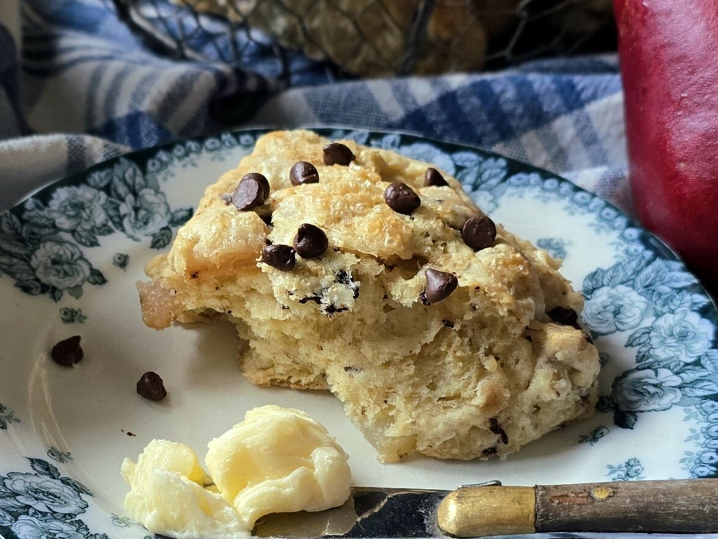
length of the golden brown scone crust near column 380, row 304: 10 cm
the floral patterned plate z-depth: 48 cm
